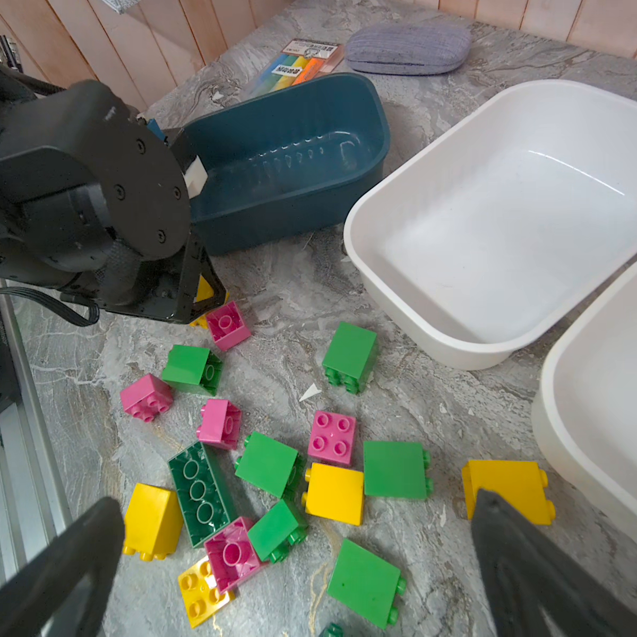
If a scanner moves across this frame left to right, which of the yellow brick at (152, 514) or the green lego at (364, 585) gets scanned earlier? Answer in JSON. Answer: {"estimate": "the yellow brick"}
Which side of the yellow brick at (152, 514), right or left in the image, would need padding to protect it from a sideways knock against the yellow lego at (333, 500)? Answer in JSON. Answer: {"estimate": "right"}
